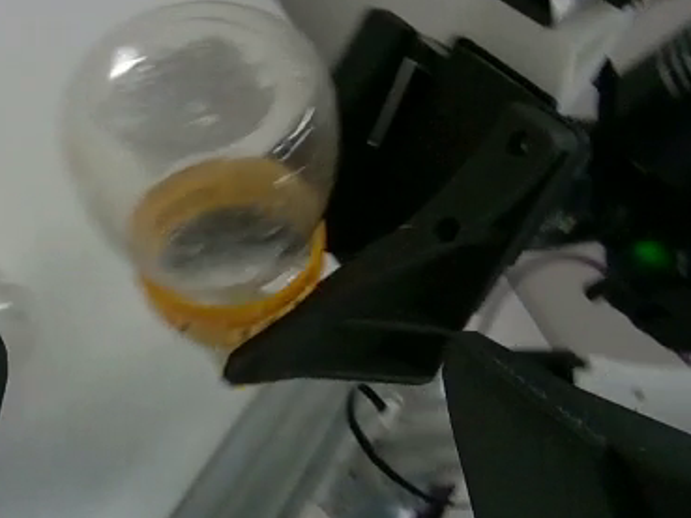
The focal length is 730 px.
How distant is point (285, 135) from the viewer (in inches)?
6.97

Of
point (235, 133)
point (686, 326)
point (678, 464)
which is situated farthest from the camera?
point (686, 326)

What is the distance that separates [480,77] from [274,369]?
0.388 ft

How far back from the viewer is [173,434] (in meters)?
0.451

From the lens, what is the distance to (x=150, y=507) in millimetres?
422

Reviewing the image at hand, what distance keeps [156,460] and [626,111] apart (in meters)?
0.321

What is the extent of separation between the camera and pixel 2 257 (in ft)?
1.316

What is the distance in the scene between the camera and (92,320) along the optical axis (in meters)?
0.433

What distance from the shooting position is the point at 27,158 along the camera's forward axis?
1.427ft

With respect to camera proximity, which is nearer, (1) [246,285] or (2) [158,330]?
(1) [246,285]

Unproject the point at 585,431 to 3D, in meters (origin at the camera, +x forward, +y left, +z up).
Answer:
(0.095, -0.029, -0.021)

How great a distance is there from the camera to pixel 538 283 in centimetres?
85.2

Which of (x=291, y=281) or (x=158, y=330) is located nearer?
(x=291, y=281)

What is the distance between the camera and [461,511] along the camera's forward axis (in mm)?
660

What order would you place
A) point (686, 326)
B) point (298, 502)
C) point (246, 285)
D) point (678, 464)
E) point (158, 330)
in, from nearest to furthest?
point (678, 464)
point (246, 285)
point (686, 326)
point (158, 330)
point (298, 502)

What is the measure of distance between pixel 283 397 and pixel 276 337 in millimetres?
321

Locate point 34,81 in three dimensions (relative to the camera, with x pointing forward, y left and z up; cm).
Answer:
(45.9, 20.4, 11.7)

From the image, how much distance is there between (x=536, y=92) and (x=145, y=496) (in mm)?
317

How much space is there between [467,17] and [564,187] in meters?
0.073

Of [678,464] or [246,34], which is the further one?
[246,34]

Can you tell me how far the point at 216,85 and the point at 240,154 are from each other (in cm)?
1.9

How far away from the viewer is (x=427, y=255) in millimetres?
225

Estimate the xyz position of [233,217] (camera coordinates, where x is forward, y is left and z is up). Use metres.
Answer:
(0.181, 0.028, 0.010)
